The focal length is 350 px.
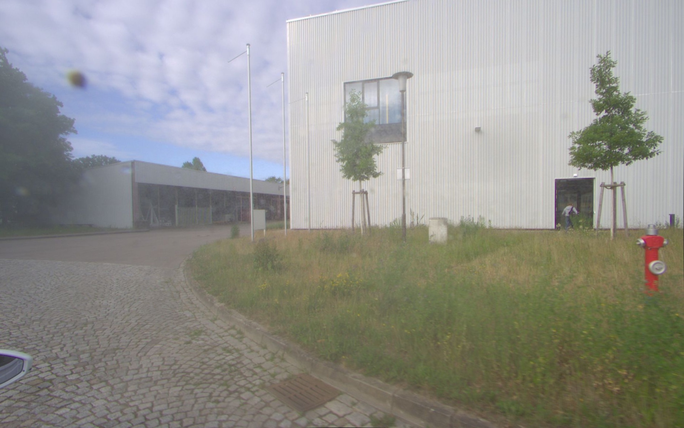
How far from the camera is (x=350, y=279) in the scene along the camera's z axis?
21.2 ft

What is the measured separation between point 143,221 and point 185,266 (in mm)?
22638

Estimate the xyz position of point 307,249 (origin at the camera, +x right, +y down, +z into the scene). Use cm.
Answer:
(-108, 86, 1084)

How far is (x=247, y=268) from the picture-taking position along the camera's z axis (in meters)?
8.52

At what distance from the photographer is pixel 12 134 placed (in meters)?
22.0

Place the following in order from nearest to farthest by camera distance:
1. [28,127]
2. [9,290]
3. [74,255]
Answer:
[9,290], [74,255], [28,127]

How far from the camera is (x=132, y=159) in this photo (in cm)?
2950

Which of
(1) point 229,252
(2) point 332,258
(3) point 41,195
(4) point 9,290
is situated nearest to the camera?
(4) point 9,290

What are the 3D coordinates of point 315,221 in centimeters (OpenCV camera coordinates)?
(-194, 7, 2484)

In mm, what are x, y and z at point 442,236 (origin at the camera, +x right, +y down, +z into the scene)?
(3264, 489, 11410)

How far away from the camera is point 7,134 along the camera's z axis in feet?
83.9

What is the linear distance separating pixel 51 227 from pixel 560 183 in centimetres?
3830

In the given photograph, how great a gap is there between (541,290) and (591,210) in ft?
71.2

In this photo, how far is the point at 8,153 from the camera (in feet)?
69.8

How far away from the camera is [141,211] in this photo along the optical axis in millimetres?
31631

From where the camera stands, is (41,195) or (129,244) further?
(41,195)

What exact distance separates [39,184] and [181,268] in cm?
2444

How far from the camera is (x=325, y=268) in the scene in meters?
8.14

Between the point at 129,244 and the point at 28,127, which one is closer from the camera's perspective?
the point at 129,244

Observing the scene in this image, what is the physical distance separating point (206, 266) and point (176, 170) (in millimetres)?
28413

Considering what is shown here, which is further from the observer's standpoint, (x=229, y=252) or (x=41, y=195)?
(x=41, y=195)

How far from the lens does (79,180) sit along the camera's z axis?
103ft

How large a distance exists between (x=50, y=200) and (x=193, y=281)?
3452cm
